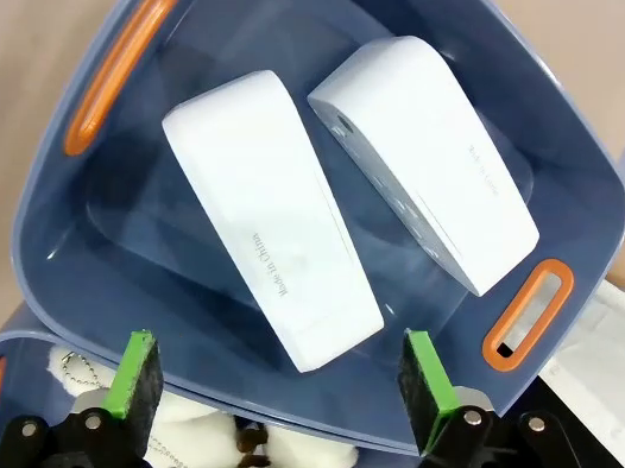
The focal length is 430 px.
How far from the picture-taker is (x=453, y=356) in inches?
11.26

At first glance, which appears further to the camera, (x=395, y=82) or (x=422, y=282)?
(x=422, y=282)

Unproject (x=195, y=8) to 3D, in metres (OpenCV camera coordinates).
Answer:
(-0.066, -0.127, 0.216)

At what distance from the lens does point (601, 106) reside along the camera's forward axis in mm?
239

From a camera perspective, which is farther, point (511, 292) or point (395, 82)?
point (511, 292)

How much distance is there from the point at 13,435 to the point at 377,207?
0.22 m

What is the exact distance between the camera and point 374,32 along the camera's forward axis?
225 millimetres

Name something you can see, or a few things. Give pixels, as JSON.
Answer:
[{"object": "basket", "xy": [87, 295]}]

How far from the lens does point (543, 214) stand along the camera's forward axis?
0.27 metres

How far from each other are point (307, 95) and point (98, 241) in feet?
0.49

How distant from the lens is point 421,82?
0.605ft

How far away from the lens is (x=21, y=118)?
0.755ft

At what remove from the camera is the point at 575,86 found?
0.23m

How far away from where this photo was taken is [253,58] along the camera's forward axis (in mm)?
227

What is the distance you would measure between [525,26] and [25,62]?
0.32m

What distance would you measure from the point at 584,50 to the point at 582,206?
0.10 m

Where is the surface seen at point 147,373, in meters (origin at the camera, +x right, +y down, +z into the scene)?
(-0.050, 0.042, 0.120)
